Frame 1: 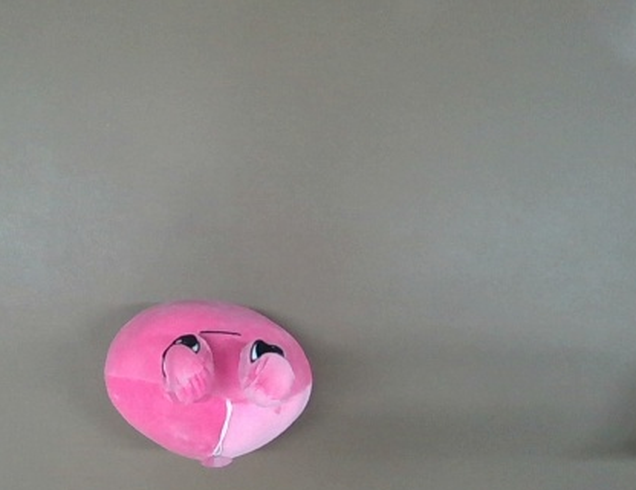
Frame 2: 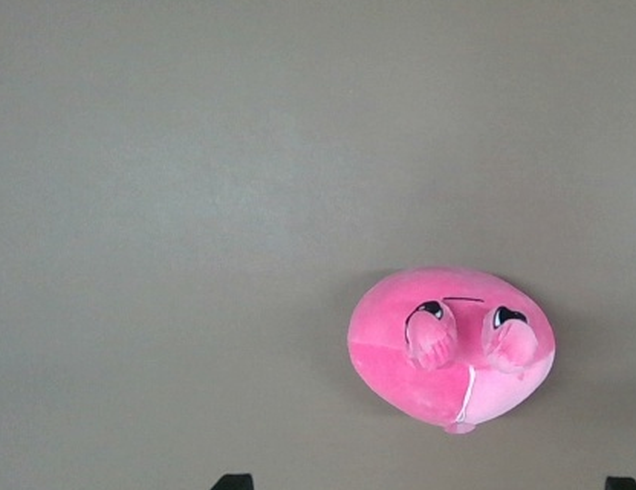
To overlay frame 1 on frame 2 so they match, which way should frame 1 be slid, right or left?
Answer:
right
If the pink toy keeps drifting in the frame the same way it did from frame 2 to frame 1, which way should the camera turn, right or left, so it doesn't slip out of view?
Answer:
left
